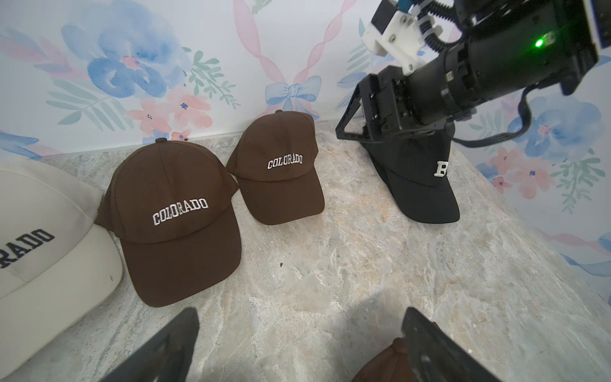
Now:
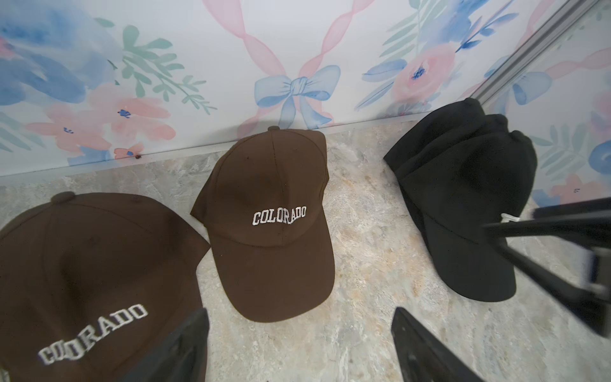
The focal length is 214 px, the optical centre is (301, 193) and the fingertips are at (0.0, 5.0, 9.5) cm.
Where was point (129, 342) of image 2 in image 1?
[198, 220]
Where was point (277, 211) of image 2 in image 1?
[283, 158]
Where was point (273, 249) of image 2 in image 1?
[282, 183]
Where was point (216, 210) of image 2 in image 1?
[244, 160]
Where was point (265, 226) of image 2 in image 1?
[276, 168]
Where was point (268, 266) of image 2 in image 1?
[279, 193]
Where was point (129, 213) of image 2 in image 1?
[197, 148]
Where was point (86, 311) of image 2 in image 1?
[179, 193]
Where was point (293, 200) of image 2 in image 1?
[294, 149]
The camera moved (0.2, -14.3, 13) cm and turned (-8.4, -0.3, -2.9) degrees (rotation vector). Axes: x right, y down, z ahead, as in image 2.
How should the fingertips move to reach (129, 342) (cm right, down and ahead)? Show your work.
Match in image 1: (198, 220)
Lens distortion: small
Corrected for the turn = (198, 220) rotated by (8.4, 0.3, 2.9) degrees = (200, 183)
Parallax in y = 183 - 342 = -159 px
Pixels from centre = 183 - 193 = -10 px
Depth = (focal length · move down - pixels from centre · move ahead) / parallax = (214 · (-14.3) - (-10) · 13) / (-159) = (-3060.2 - (-130)) / (-159) = -2930.2 / (-159) = 18.4 cm
Right of the camera ≈ -14.9 cm
Down from the camera ≈ 12.0 cm
Offset = (right, down, depth) - fingertips = (-14.9, 12.0, 18.4) - (0.0, 5.0, 9.5) = (-14.9, 7.0, 8.9) cm
Between the fingers? no
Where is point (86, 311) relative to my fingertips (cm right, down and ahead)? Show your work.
Match in image 1: (179, 193)
Lens distortion: small
Corrected for the turn = (179, 193) rotated by (8.4, 0.3, 2.9) degrees = (180, 155)
Parallax in y = 155 - 311 = -156 px
Pixels from centre = 155 - 193 = -38 px
Depth = (focal length · move down - pixels from centre · move ahead) / parallax = (214 · (-14.3) - (-38) · 13) / (-156) = (-3060.2 - (-494)) / (-156) = -2566.2 / (-156) = 16.4 cm
Right of the camera ≈ -16.5 cm
Down from the camera ≈ 8.4 cm
Offset = (right, down, depth) - fingertips = (-16.5, 8.4, 16.4) - (0.0, 5.0, 9.5) = (-16.5, 3.4, 6.9) cm
Between the fingers? no
